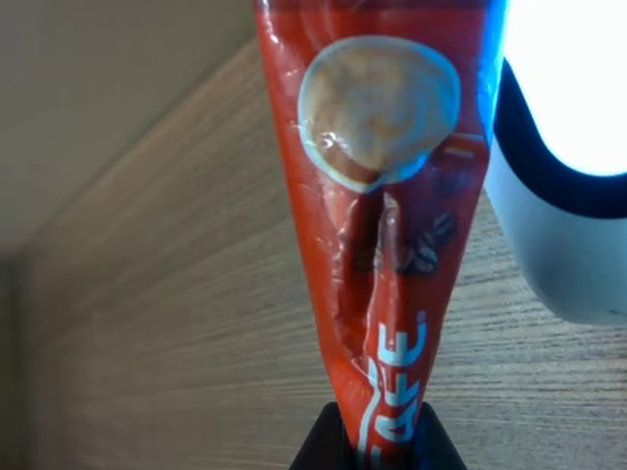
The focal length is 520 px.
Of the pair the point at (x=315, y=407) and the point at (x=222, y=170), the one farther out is the point at (x=222, y=170).
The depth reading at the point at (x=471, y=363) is 0.165 meters.
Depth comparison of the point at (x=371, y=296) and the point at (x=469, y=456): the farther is the point at (x=469, y=456).
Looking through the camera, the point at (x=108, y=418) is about 0.442 meters away.
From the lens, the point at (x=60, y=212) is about 0.543 meters away.
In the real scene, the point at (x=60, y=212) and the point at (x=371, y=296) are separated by 0.545 meters, point to point.
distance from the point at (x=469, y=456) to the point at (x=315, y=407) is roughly 0.081 meters
